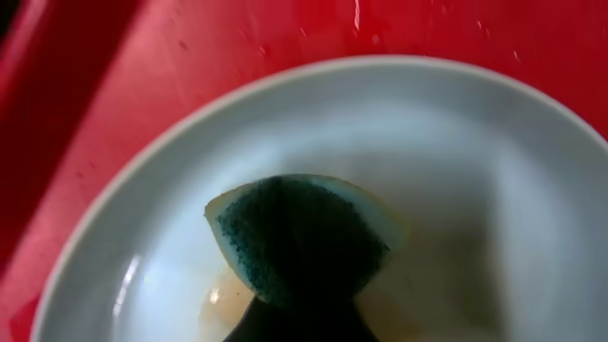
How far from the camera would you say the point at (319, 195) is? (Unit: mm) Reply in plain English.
From the lens, the point at (319, 195) is about 82 mm away.
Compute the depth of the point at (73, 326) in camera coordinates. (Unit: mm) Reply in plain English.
In camera coordinates, the point at (73, 326) has a depth of 88 mm.
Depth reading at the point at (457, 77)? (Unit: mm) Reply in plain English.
The point at (457, 77) has a depth from the camera of 95 mm.
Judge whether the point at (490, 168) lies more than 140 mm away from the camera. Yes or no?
no
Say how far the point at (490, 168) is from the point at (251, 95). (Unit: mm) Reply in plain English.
The real-world distance between the point at (490, 168) and the point at (251, 95) is approximately 79 mm.
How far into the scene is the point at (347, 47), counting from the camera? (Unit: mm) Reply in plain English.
In camera coordinates, the point at (347, 47) has a depth of 91 mm.
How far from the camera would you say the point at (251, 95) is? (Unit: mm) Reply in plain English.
The camera is separated from the point at (251, 95) by 89 mm.
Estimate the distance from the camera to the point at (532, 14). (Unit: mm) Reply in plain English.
The distance between the lens and the point at (532, 14) is 96 mm.
